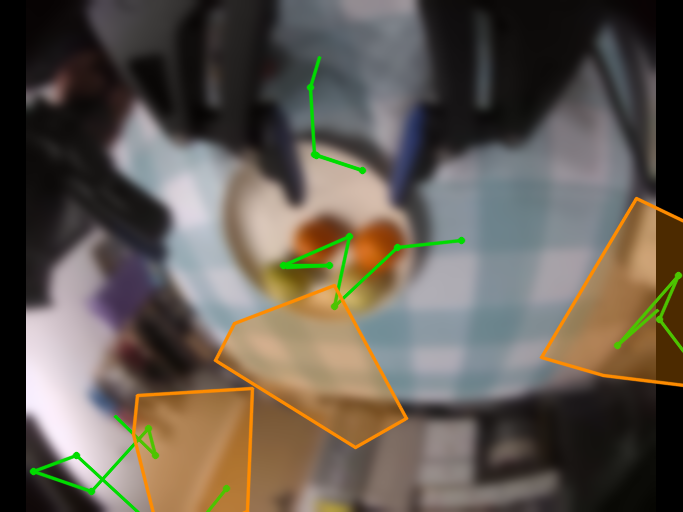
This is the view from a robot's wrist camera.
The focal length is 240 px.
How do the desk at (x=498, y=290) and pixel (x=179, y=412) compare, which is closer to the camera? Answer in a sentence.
The desk at (x=498, y=290) is the nearer one.
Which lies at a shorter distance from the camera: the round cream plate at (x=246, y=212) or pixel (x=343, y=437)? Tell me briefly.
Going with the round cream plate at (x=246, y=212).
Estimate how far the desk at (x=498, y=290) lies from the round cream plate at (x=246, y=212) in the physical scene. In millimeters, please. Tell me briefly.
About 315 mm apart.
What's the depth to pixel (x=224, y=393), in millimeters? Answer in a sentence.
Pixel (x=224, y=393) sits about 1985 mm away.
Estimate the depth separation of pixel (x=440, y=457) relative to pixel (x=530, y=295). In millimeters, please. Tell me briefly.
896 mm more distance.
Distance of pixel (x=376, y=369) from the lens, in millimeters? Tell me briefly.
Estimated at 407 mm.
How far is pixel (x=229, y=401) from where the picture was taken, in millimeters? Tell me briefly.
Somewhere near 2016 mm.
